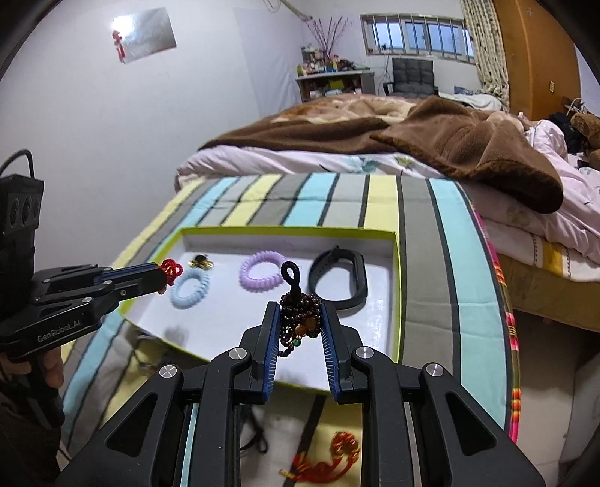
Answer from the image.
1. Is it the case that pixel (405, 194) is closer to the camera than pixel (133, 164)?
Yes.
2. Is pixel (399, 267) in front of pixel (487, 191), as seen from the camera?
Yes.
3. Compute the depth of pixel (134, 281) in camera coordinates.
Approximately 13.1cm.
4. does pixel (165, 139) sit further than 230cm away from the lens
No.
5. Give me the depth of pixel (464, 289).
Approximately 17.6cm.
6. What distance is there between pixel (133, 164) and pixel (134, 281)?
Approximately 133.5cm.
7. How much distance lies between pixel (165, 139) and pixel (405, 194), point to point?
Approximately 142.9cm.
